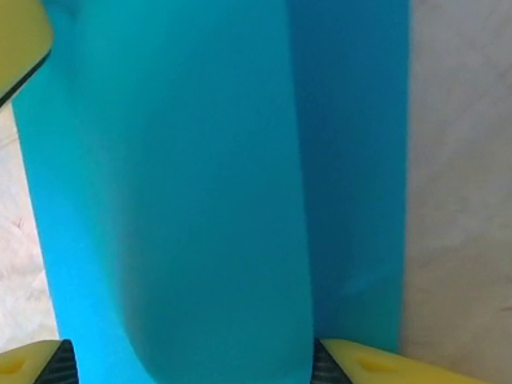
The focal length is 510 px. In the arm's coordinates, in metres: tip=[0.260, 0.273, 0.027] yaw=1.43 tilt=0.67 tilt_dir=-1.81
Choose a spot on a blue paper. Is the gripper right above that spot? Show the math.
Blue paper: at (163, 109)
Where the gripper would land: (229, 327)
Offset right in the picture ≈ -0.016 m
Offset up in the picture ≈ 0.042 m
Picture right, in the arm's axes = (cos(yaw), sin(yaw)) = (cos(1.43), sin(1.43)) = (0.140, 0.990)
Picture up, in the arm's axes = (-sin(yaw), cos(yaw)) = (-0.990, 0.140)
Move = offset right × picture right + offset up × picture up = -0.016 × (0.140, 0.990) + 0.042 × (-0.990, 0.140) = (-0.044, -0.010) m
New position = tip + move = (0.260, 0.273) + (-0.044, -0.010) = (0.216, 0.263) m
Distance to move = √((-0.044)² + (-0.010)²) = 0.045 m
Lined up (within 0.02 m)? 0.045 ≥ 0.02, so no
